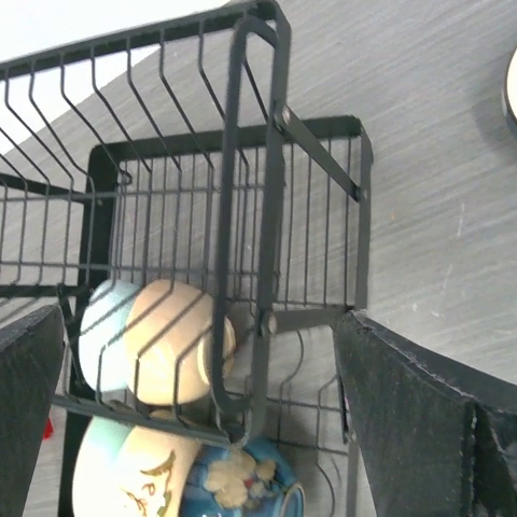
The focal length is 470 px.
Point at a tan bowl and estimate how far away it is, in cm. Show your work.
Location: (170, 320)
Edge pixels: (166, 404), (170, 280)
Size in pixels = sqrt((170 - 166)^2 + (404 - 280)^2) = 124 px
True size: about 10.9 cm
Depth = focal length * true size / size in pixels = 470 * 10.9 / 124 = 41.3 cm
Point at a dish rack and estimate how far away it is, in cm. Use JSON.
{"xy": [151, 182], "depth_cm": 53.7}
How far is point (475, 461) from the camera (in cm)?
7.3
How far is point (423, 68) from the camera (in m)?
0.410
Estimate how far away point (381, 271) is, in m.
0.413
